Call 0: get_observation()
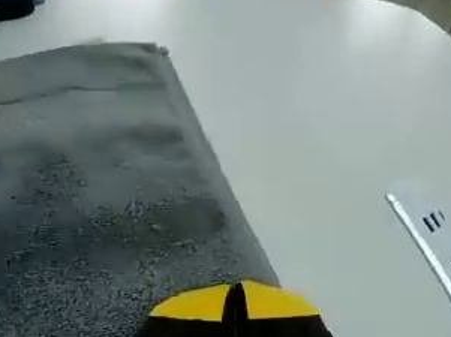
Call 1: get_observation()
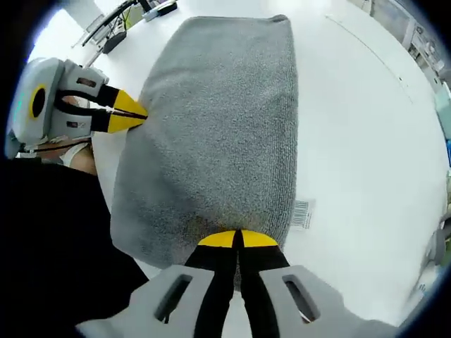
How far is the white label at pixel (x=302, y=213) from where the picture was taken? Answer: 119 mm.
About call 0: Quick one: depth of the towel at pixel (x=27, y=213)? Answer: About 140 mm.
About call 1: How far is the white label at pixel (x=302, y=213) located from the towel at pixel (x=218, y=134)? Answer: approx 105 mm
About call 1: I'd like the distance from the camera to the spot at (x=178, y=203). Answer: I'd say 130 mm.
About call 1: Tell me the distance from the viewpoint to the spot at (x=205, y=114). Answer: Close to 140 mm.
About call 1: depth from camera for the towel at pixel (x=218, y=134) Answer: The towel at pixel (x=218, y=134) sits about 135 mm away.
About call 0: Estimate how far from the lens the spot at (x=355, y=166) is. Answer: About 214 mm from the camera.
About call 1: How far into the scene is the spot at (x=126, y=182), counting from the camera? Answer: Approximately 143 mm.
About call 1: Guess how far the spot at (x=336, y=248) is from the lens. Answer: It's 107 mm away.
